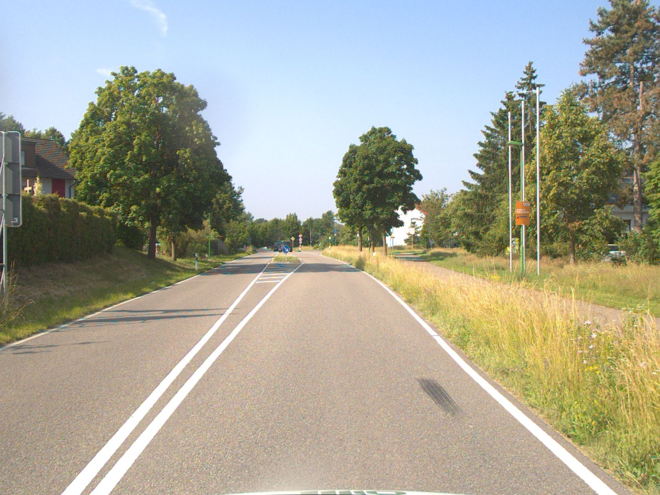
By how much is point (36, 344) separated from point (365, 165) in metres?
42.6

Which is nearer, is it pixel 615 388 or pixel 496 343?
pixel 615 388

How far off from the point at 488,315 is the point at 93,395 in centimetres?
525

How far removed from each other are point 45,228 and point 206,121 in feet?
63.8

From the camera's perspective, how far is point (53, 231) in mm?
22221

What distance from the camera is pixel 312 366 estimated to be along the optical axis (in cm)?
828

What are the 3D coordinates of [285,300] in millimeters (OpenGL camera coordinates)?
(-1209, -1352, -17902)

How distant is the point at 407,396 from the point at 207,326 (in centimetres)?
634

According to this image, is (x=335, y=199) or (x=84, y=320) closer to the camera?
(x=84, y=320)

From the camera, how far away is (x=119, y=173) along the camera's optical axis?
3259 cm

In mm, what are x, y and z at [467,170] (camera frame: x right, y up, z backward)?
(13270, 7100, -64592)

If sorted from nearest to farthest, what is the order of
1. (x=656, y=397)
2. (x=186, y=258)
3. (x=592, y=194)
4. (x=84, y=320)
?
(x=656, y=397), (x=84, y=320), (x=592, y=194), (x=186, y=258)

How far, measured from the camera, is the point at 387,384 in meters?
7.34

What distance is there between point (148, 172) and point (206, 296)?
2147 cm

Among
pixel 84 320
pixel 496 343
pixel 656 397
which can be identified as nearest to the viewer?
pixel 656 397

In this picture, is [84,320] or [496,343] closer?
[496,343]

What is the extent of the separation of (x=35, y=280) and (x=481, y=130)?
178 feet

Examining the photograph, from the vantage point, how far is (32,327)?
12.1m

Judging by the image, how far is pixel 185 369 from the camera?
26.3 feet

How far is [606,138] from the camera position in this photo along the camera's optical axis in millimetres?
40771

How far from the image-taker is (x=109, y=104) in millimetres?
34331

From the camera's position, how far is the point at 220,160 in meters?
44.2

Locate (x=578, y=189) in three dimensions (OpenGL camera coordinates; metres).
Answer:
(12.10, 2.67, -32.68)
